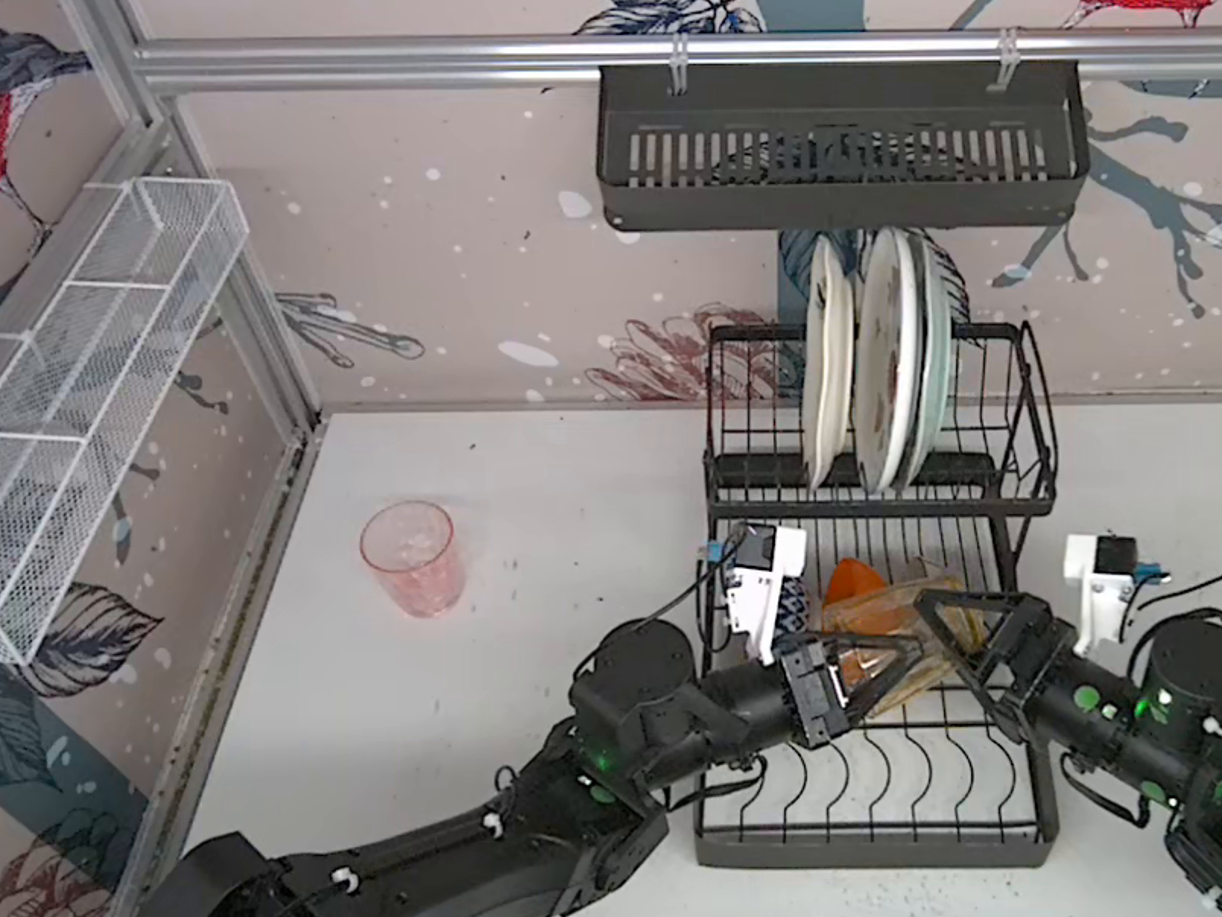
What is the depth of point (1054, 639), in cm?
69.0
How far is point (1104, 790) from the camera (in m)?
0.942
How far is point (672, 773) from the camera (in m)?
0.679
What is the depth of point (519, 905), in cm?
57.7
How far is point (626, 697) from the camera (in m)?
0.611
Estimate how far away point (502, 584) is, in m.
1.077
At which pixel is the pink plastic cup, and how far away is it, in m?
(418, 566), 0.993 m
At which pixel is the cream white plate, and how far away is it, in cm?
(827, 383), 76.2 cm
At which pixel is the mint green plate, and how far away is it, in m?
(899, 383), 0.753 m
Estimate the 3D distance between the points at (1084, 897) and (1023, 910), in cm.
5.4
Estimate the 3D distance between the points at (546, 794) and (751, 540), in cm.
20.0
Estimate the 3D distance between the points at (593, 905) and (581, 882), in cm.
4.0
